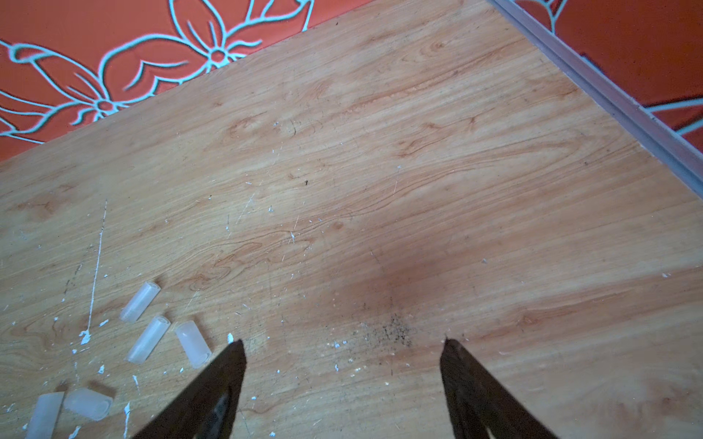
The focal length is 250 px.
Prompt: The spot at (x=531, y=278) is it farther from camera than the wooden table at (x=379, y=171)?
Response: No.

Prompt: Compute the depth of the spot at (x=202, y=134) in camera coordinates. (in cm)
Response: About 35.0 cm.

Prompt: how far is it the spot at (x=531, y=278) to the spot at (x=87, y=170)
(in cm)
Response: About 58.0 cm.

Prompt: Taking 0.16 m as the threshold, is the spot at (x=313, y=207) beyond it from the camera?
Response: Yes.

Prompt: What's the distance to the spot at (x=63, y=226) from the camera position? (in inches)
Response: About 13.2 in.

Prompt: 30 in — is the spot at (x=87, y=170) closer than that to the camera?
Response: Yes.

